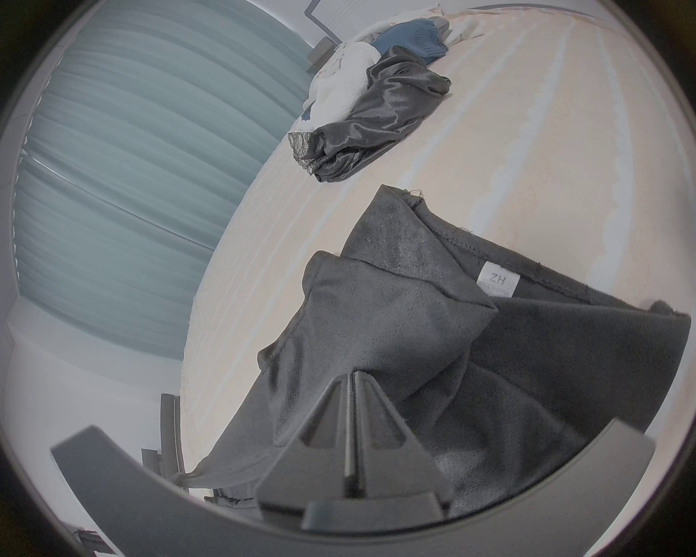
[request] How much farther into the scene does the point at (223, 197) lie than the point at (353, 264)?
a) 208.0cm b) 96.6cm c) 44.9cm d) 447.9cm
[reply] b) 96.6cm
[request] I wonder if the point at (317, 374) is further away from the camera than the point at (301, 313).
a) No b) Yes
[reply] a) No
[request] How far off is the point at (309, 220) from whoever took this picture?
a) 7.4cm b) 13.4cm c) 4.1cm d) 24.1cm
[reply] d) 24.1cm
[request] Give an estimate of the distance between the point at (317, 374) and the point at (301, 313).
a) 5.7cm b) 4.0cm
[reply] a) 5.7cm
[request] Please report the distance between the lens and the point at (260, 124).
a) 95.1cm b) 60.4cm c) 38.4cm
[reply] a) 95.1cm
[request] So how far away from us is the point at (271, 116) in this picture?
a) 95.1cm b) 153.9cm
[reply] a) 95.1cm
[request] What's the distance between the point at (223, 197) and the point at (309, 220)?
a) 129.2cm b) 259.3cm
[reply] a) 129.2cm
